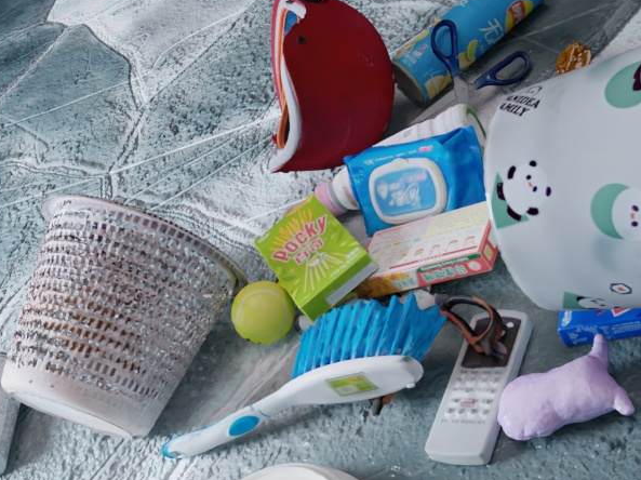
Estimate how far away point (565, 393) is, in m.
0.778
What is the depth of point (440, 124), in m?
1.052
